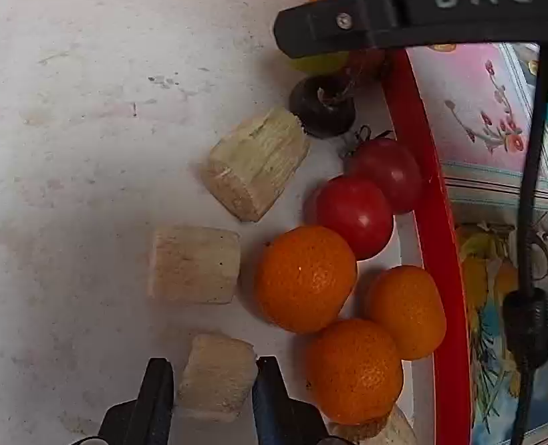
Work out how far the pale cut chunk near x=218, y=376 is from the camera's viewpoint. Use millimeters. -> Approx. 105 mm
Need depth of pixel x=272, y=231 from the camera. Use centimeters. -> Approx. 15.6 cm
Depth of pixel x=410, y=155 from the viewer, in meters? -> Approx. 0.163 m
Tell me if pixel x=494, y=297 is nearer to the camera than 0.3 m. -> Yes
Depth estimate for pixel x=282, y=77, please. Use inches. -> Approx. 7.2 in
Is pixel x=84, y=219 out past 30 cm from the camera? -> No
